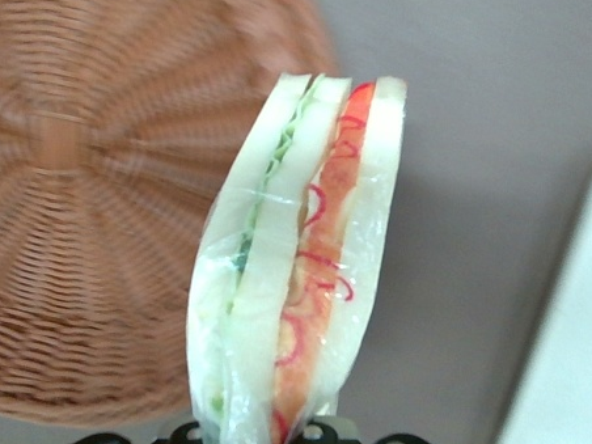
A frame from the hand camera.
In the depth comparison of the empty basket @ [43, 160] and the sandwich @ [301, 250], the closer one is the sandwich.
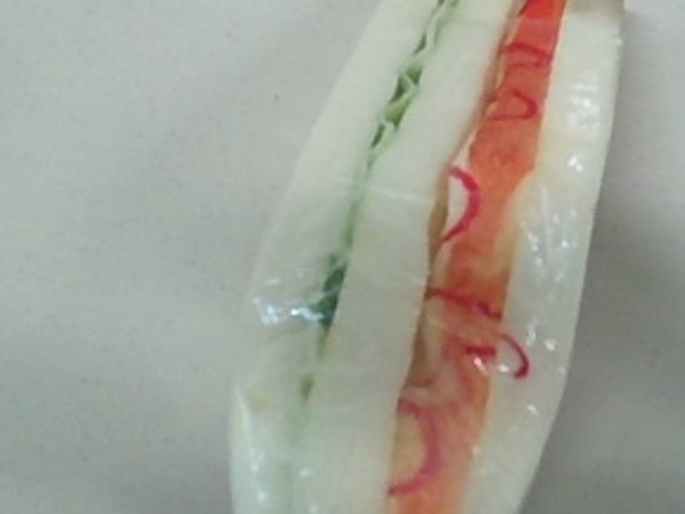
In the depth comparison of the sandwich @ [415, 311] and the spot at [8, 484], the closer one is the sandwich @ [415, 311].
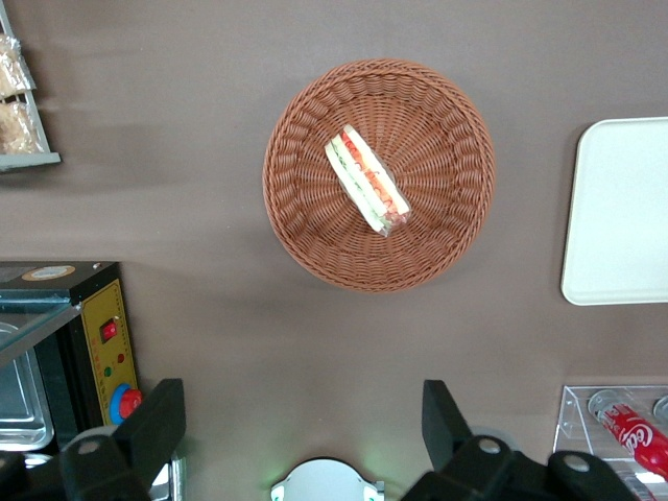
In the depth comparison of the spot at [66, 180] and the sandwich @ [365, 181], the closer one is the sandwich @ [365, 181].
